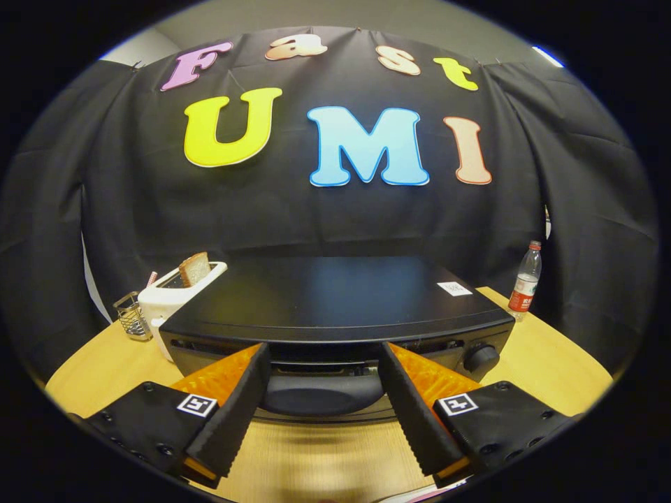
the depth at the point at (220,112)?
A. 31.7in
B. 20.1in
B
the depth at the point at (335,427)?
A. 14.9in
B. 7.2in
B
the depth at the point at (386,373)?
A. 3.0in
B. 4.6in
B
